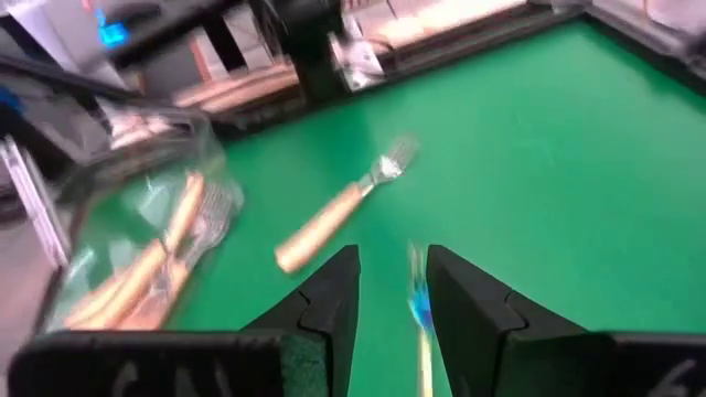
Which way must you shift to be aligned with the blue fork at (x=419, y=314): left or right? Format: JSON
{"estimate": "right"}

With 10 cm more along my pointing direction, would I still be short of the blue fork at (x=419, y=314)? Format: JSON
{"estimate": true}

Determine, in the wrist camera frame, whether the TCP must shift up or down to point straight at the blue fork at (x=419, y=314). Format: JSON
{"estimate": "down"}

